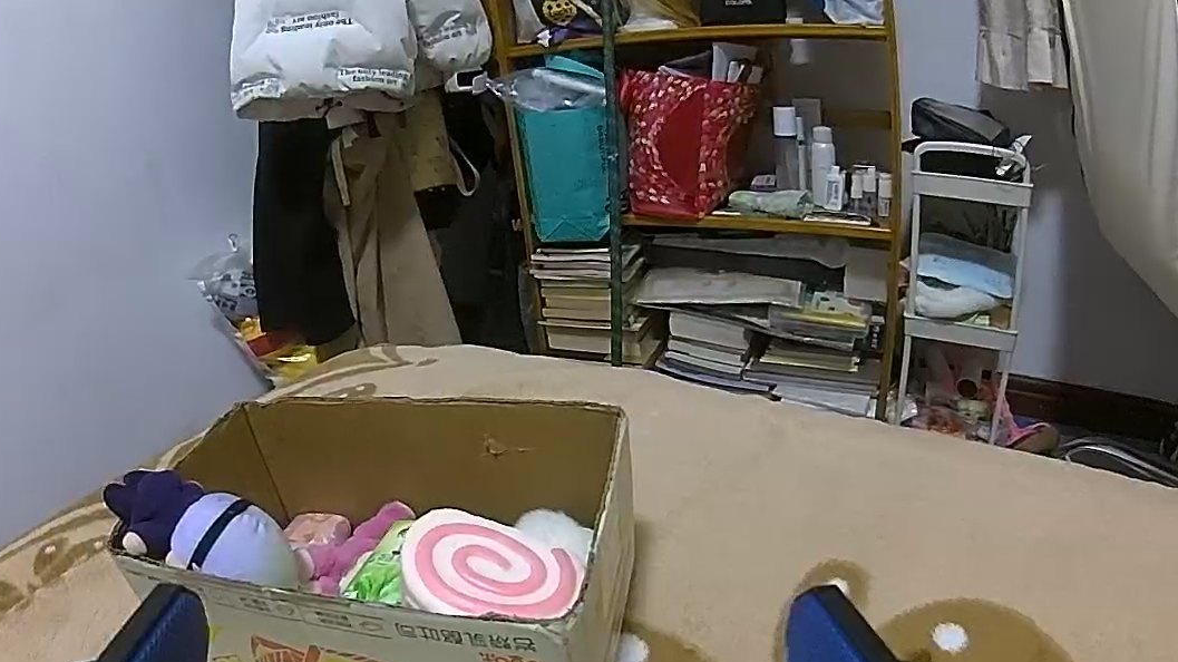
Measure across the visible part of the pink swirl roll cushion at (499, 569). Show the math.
Physical size ~ 7.6 cm
Edge pixels: (398, 554), (585, 583)
Size in pixels = sqrt((585 - 398)**2 + (583 - 554)**2) = 189 px
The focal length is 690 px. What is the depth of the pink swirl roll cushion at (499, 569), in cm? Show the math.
Distance from the camera = focal length * physical size / size in pixels = 690 * 7.6 / 189 = 27.7 cm
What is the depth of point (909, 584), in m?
0.341
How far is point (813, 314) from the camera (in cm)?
108.6
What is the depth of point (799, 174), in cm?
105.8
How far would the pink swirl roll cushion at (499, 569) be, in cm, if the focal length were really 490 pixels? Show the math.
Distance from the camera = focal length * physical size / size in pixels = 490 * 7.6 / 189 = 19.7 cm
